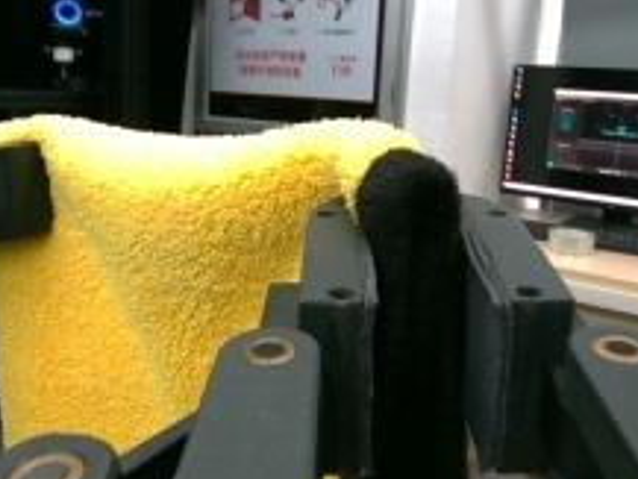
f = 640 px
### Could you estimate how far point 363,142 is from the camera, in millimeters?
around 108 mm

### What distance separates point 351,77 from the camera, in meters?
around 1.516 m

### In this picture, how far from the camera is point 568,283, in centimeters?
around 128.3 cm

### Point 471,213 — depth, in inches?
around 4.0 in

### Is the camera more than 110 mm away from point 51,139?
yep

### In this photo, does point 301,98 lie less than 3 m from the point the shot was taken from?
yep

